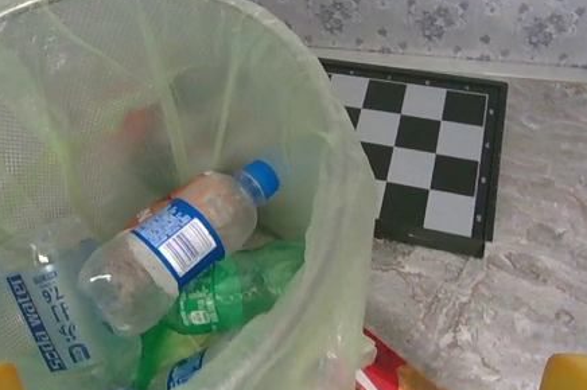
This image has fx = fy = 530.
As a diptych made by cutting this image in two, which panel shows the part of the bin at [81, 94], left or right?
left
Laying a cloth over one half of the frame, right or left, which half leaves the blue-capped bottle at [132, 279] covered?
left
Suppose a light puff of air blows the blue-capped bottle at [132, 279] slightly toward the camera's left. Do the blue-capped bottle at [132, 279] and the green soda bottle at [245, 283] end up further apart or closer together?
further apart
